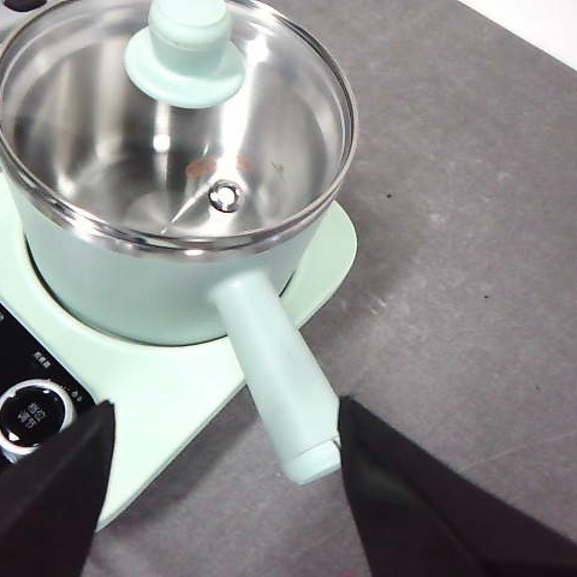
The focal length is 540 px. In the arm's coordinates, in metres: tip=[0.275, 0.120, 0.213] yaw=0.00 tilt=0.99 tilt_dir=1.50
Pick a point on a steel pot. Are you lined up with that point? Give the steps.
Steel pot: at (170, 216)
Going straight down, the gripper lands at: (180, 559)
Offset right in the picture ≈ -0.020 m
Offset up in the picture ≈ 0.146 m
Picture right, in the arm's axes = (cos(yaw), sin(yaw)) = (cos(0.00), sin(0.00)) = (1.000, 0.000)
Picture up, in the arm's axes = (-sin(yaw), cos(yaw)) = (0.000, 1.000)
Move = offset right × picture right + offset up × picture up = -0.020 × (1.000, 0.000) + 0.146 × (0.000, 1.000) = (-0.020, 0.146) m
Goal = tip + move = (0.275, 0.120) + (-0.020, 0.146) = (0.255, 0.266) m
Distance to move = √((-0.020)² + 0.146²) = 0.147 m
Lined up (within 0.02 m)? 0.147 ≥ 0.02, so no
